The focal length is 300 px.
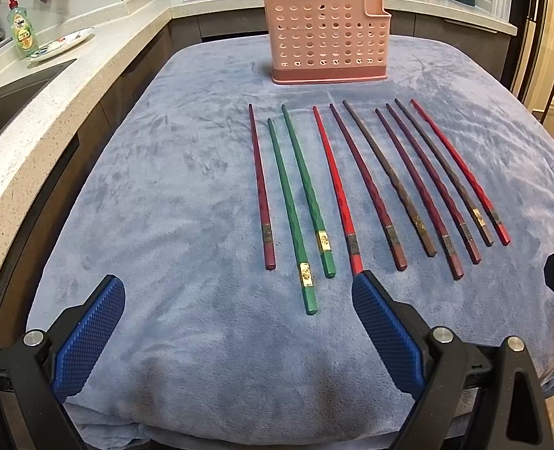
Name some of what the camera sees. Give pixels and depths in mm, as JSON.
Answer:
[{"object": "blue-grey cloth", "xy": [161, 214], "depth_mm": 258}, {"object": "pink perforated utensil holder", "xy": [326, 39], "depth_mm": 347}, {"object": "dish soap bottle", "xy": [20, 28], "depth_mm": 484}]

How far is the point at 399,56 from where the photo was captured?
1.532 ft

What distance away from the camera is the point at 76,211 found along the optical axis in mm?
265

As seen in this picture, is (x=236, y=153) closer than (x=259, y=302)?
No

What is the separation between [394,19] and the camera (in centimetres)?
73.4

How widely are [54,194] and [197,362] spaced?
260 mm

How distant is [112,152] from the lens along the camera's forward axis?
323 mm

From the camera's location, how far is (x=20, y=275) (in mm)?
205

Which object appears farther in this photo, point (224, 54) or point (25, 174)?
point (224, 54)

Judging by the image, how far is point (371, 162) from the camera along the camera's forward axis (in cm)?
29.0

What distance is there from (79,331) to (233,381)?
0.126m

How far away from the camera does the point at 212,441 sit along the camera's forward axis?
0.157 metres

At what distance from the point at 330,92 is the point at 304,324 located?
309 millimetres

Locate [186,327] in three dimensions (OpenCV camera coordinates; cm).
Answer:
(-6.2, 7.5, 19.5)

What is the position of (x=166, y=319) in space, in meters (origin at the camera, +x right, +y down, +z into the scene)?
(-0.078, 0.071, 0.198)

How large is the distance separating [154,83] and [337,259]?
43.8cm

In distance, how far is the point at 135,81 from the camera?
0.505m

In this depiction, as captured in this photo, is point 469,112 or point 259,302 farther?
point 469,112
